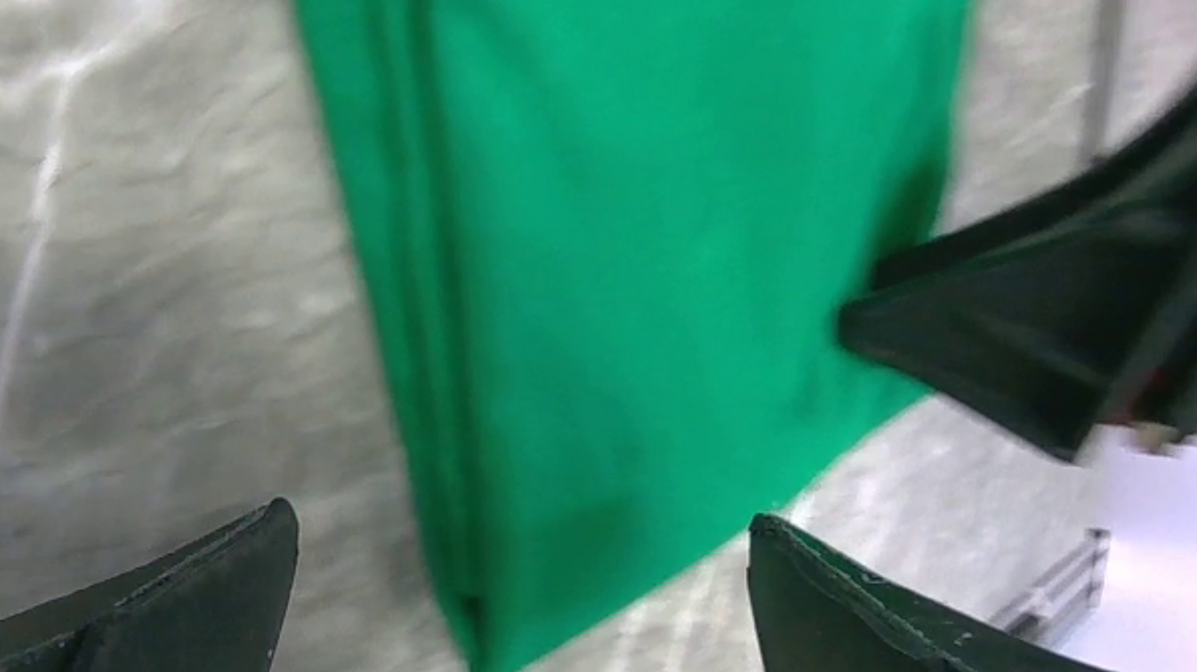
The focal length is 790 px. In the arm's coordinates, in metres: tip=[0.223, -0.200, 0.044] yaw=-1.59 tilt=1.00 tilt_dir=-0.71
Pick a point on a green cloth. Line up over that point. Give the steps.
Green cloth: pixel (630, 161)
Where the gripper would land: (415, 493)
Error right in the image ≈ 0.052 m
Error up in the image ≈ 0.074 m
Image right, in the arm's axes = (cos(yaw), sin(yaw)) = (cos(-1.59), sin(-1.59)) = (-0.019, -1.000)
Image up, in the arm's axes = (-sin(yaw), cos(yaw)) = (1.000, -0.019)
Move = error right · image right + error up · image up = 0.052 · (-0.019, -1.000) + 0.074 · (1.000, -0.019) = (0.073, -0.053) m
Goal = tip + move = (0.223, -0.200) + (0.073, -0.053) = (0.296, -0.253) m
Length of the move = √(0.073² + (-0.053)²) = 0.090 m
Lined up to begin with (within 0.02 m)? 0.090 ≥ 0.02, so no
